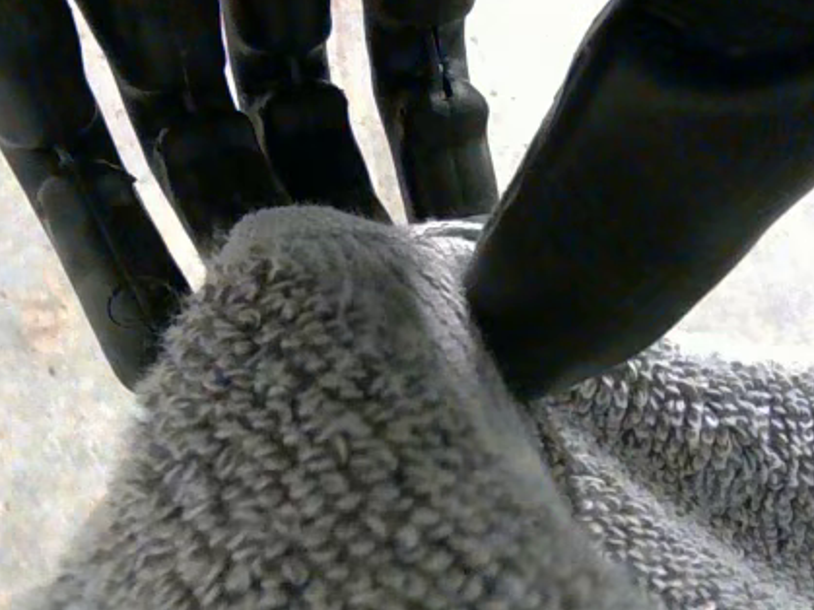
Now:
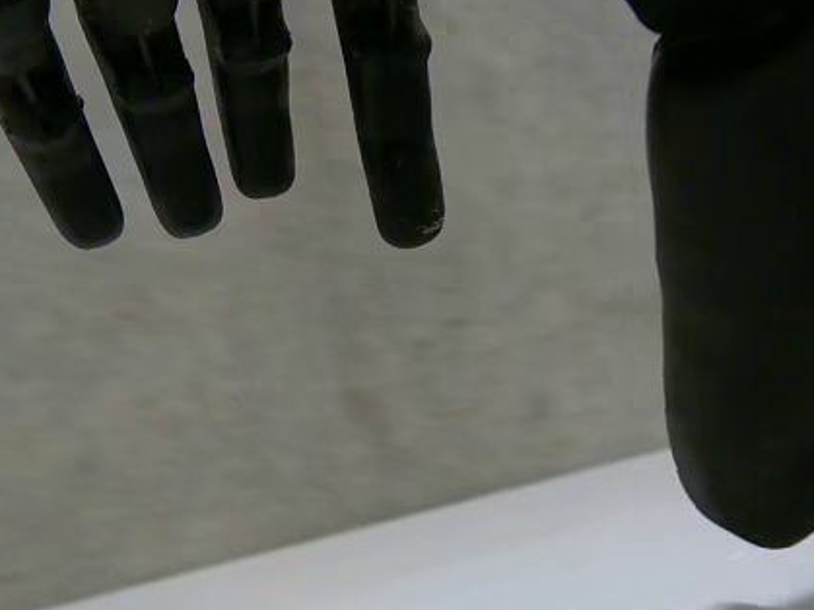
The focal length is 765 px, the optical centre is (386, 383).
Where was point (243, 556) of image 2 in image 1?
out of view
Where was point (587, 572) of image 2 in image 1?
out of view
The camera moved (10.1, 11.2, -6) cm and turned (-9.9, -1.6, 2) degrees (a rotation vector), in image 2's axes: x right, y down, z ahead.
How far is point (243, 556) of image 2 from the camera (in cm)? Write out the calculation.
In image 1: out of view, so can't triangulate
Depth: about 63.5 cm
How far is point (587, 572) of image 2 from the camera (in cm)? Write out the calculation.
In image 1: out of view, so can't triangulate
Depth: about 54.6 cm
